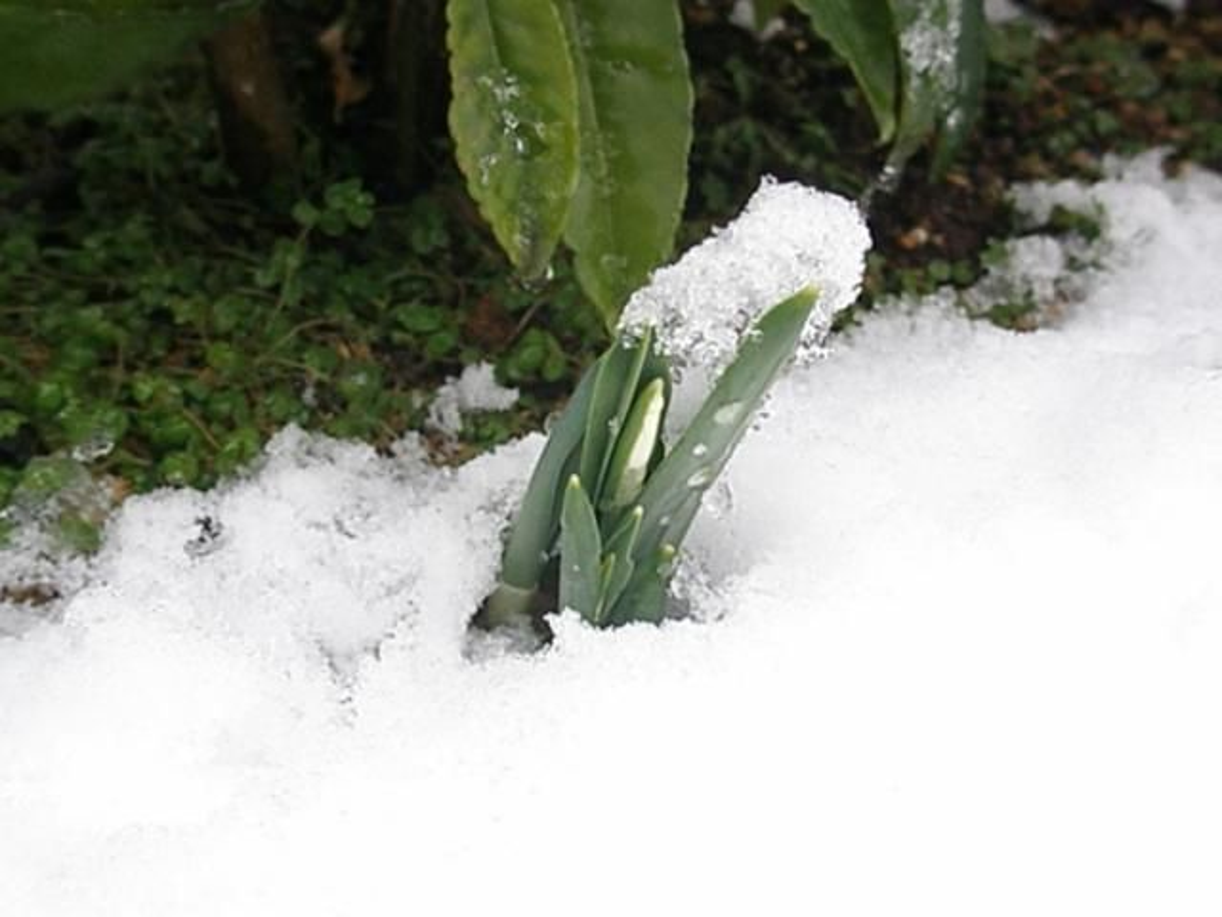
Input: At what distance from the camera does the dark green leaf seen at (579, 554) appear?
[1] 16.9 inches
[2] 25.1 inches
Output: 2
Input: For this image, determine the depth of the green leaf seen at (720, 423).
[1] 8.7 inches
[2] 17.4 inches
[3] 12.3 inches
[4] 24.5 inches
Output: 4
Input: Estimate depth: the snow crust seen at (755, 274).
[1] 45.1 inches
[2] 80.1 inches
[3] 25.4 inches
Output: 3
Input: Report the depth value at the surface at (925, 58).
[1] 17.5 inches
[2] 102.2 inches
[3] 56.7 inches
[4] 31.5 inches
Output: 4
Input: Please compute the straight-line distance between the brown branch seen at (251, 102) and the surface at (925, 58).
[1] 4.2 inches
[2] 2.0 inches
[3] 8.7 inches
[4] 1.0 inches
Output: 3
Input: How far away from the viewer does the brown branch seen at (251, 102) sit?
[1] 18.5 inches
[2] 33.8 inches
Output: 2
